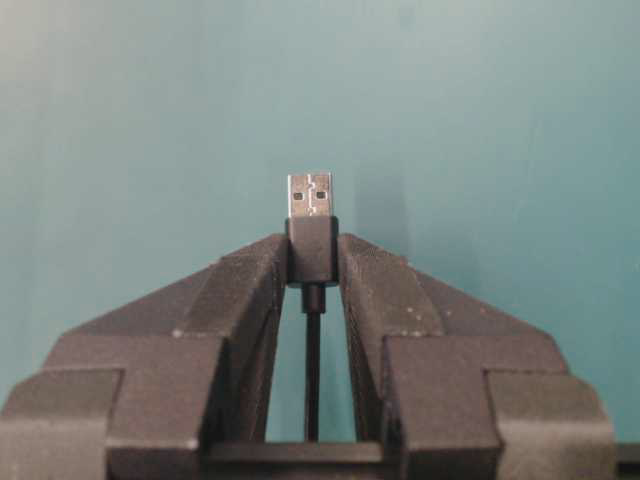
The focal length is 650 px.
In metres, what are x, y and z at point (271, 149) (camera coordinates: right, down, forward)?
(-0.014, -0.033, 0.212)

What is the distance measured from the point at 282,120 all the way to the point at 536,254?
0.302ft

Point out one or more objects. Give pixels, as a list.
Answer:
- USB cable (311, 241)

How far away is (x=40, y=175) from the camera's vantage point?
213 mm

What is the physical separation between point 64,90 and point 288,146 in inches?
3.12

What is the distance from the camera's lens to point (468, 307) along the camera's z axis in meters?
0.10

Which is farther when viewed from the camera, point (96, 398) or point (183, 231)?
point (183, 231)

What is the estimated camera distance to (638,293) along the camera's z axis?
0.643 ft

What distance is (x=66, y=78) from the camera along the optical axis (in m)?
0.22

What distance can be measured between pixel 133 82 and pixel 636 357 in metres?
0.18

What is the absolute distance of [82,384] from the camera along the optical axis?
74mm

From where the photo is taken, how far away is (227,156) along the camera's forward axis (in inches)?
8.36

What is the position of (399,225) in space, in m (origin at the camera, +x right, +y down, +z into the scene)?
(0.026, -0.008, 0.204)

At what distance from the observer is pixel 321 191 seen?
0.17 m

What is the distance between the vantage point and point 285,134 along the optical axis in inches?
8.43

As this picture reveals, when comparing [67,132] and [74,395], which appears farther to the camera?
[67,132]
